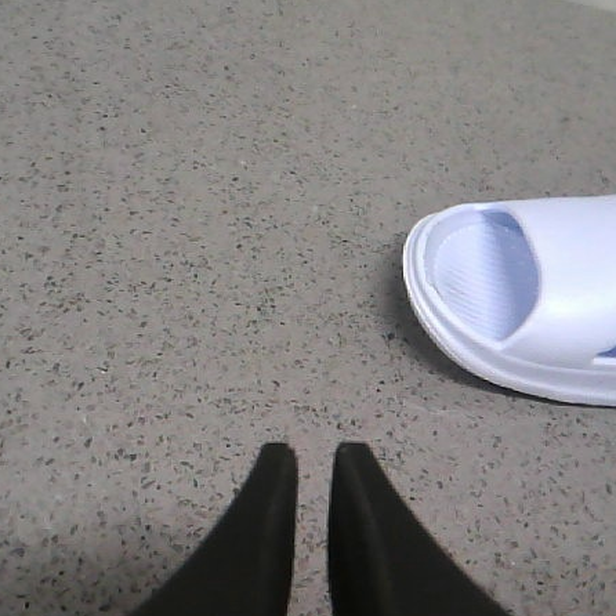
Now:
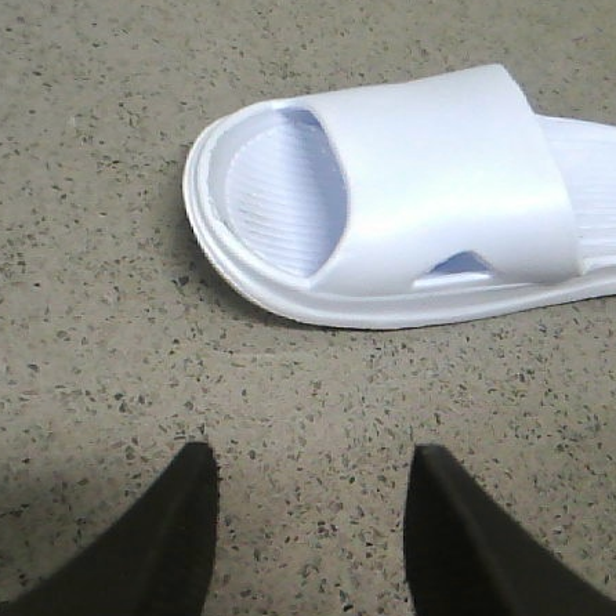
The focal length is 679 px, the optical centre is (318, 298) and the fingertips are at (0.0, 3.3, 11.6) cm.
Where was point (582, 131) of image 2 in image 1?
out of view
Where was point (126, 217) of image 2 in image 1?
[349, 282]
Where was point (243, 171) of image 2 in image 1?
[448, 254]
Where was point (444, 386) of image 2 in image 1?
[615, 461]
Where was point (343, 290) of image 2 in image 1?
[529, 356]
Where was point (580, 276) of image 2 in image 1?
out of view
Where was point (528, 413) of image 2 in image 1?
out of view
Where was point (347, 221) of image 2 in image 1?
[538, 298]
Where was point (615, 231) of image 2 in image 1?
out of view
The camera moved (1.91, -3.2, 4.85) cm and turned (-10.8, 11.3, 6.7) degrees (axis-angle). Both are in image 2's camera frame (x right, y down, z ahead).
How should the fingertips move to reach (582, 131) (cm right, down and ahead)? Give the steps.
Match in image 1: out of view, so can't triangulate
Estimated depth ≈ 30.5 cm
Right of the camera ≈ 11.7 cm
Down from the camera ≈ -7.4 cm
From the fingertips = (right, down, depth) - fingertips = (11.7, -7.4, 30.5) - (0.0, 3.3, 11.6) = (11.7, -10.7, 18.9) cm
Between the fingers? no
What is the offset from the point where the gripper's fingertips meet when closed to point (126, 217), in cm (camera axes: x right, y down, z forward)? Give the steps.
Match in image 1: (349, 282)
Lens distortion: small
Corrected for the turn = (349, 282) rotated by (10.8, -11.3, -6.7) degrees = (203, 155)
Shift in x = 203 - 126 = 77 px
Pixels from centre = 203 - 318 = -115 px
Depth = (focal length * move right - pixels from centre * move ahead) / shift = (679 * 1.91 - (-115) * 4.85) / 77 = (1296.89 - (-557.75)) / 77 = 1854.64 / 77 = 24.1 cm
Right of the camera = (x - centre x) * depth / focal length = (126 - 318) * 24.1 / 679 = -6.8 cm
Down from the camera = (y - centre y) * depth / focal length = (217 - 298) * 24.1 / 679 = -2.9 cm
From the fingertips = (right, down, depth) - fingertips = (-6.8, -2.9, 24.1) - (0.0, 3.3, 11.6) = (-6.8, -6.2, 12.5) cm
Between the fingers? no
